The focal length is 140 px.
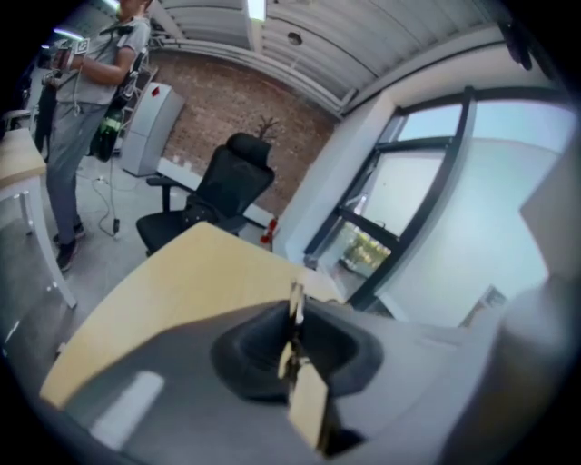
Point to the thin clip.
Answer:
(297, 306)

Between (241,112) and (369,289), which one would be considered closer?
(369,289)

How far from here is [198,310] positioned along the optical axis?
202mm

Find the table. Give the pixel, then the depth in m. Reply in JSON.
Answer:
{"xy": [172, 291], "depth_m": 0.198}

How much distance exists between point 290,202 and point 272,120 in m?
1.54

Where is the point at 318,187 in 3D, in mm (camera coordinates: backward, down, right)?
(-1538, -527, 303)

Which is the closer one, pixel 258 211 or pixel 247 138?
pixel 247 138

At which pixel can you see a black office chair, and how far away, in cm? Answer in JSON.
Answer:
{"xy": [218, 194], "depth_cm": 90.4}

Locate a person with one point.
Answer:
[90, 99]

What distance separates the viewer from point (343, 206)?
143.8cm

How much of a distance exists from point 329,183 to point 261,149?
83.7 cm

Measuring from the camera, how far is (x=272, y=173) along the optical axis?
900mm

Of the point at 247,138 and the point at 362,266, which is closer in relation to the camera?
the point at 247,138

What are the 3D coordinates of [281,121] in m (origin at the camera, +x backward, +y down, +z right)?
(-2.013, -1.958, -0.180)

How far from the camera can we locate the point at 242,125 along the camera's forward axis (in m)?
1.95

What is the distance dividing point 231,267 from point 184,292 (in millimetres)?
145

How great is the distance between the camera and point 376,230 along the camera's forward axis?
914 mm

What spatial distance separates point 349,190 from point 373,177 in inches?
12.33

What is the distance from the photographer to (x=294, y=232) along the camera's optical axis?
1569 millimetres

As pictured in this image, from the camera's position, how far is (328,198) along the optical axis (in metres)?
1.47

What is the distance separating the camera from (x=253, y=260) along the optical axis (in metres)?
0.44
